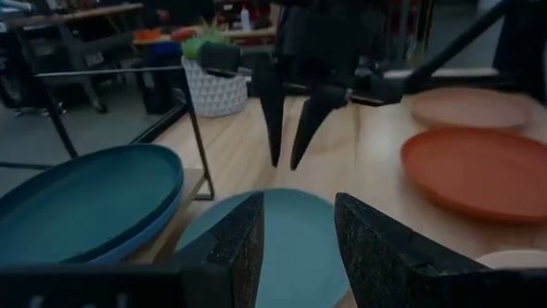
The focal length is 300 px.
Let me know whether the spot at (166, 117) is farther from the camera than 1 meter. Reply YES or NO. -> NO.
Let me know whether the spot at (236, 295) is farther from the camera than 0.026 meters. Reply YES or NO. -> YES.
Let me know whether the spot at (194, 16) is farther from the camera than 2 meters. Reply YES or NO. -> YES.
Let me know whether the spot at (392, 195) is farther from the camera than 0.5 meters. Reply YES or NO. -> NO.
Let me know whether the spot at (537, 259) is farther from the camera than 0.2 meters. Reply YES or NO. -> YES.
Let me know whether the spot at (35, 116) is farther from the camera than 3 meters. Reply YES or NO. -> YES.
